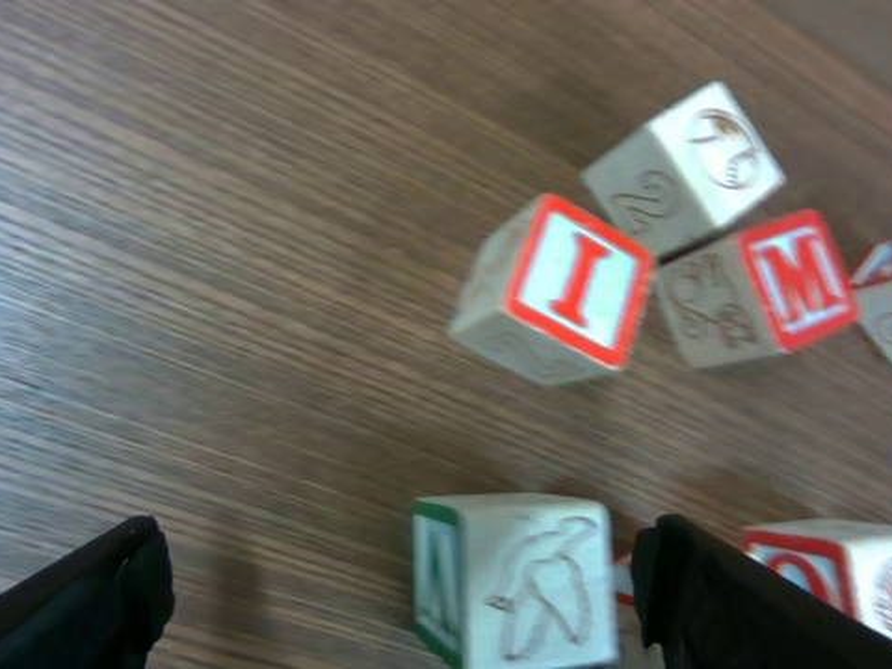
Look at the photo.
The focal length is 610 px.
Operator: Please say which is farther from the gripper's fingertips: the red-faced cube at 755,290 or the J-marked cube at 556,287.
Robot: red-faced cube
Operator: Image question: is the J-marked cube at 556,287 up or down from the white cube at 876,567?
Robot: up
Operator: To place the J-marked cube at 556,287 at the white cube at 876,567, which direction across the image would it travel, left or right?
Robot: right
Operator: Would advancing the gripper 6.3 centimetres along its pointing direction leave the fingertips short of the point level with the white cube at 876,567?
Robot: No.
